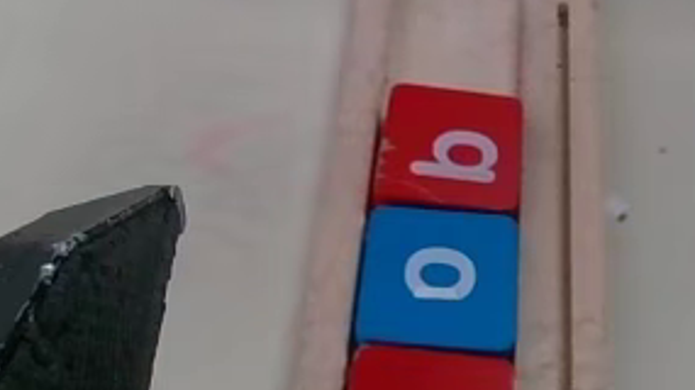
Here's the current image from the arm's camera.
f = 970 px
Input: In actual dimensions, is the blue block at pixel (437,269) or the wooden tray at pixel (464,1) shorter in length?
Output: the blue block
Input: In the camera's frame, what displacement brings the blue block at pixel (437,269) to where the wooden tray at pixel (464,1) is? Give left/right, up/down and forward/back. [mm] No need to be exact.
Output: right by 7 mm, up by 61 mm, forward by 47 mm
